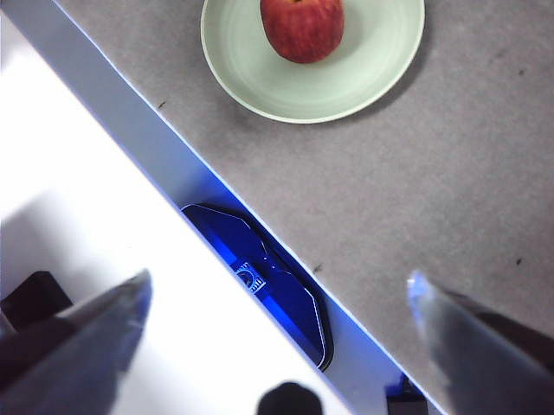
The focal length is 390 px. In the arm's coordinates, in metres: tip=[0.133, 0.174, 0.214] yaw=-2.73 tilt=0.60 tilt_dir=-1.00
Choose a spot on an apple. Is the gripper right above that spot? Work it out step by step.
Apple: at (302, 26)
Where the gripper would land: (307, 288)
Error right in the image ≈ -0.002 m
Error up in the image ≈ 0.198 m
Image right, in the arm's axes = (cos(yaw), sin(yaw)) = (cos(-2.73), sin(-2.73)) = (-0.916, -0.400)
Image up, in the arm's axes = (-sin(yaw), cos(yaw)) = (0.400, -0.916)
Move = error right · image right + error up · image up = -0.002 · (-0.916, -0.400) + 0.198 · (0.400, -0.916) = (0.081, -0.181) m
Goal = tip + move = (0.133, 0.174) + (0.081, -0.181) = (0.214, -0.007) m
Length of the move = √(0.081² + (-0.181)²) = 0.198 m
Lined up (within 0.02 m)? 0.198 ≥ 0.02, so no
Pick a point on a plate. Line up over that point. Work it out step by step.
Plate: at (363, 74)
Where the gripper would land: (307, 288)
Error right in the image ≈ 0.050 m
Error up in the image ≈ 0.193 m
Image right, in the arm's axes = (cos(yaw), sin(yaw)) = (cos(-2.73), sin(-2.73)) = (-0.916, -0.400)
Image up, in the arm's axes = (-sin(yaw), cos(yaw)) = (0.400, -0.916)
Move = error right · image right + error up · image up = 0.050 · (-0.916, -0.400) + 0.193 · (0.400, -0.916) = (0.031, -0.197) m
Goal = tip + move = (0.133, 0.174) + (0.031, -0.197) = (0.164, -0.023) m
Length of the move = √(0.031² + (-0.197)²) = 0.199 m
Lined up before moving (within 0.02 m)? 0.199 ≥ 0.02, so no
